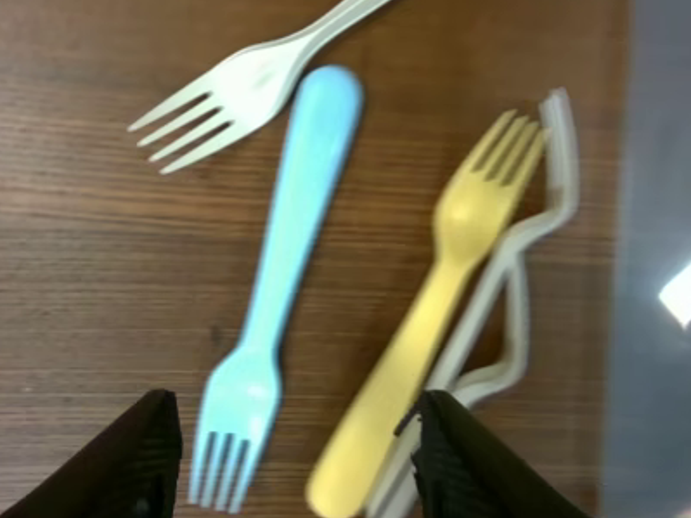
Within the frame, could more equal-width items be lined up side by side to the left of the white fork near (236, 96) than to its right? no
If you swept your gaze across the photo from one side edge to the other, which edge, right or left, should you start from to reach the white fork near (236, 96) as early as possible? left
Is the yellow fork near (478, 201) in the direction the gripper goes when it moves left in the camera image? no
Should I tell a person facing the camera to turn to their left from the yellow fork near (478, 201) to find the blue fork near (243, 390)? no
